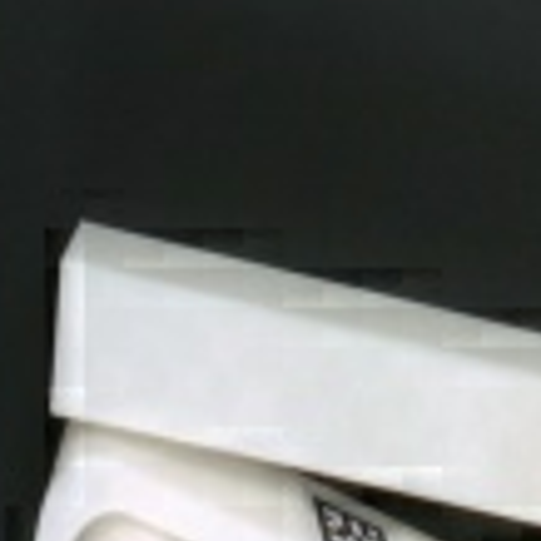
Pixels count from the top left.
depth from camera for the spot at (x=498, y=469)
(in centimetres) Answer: Approximately 18.8 cm.
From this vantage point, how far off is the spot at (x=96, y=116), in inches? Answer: It's about 7.8 in away.
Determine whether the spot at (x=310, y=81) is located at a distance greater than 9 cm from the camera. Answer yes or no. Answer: Yes
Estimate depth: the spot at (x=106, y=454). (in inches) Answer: That's 7.0 in.
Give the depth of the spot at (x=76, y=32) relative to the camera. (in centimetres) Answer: It's about 19.5 cm away.
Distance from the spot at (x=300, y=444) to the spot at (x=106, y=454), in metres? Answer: My estimate is 0.044 m.
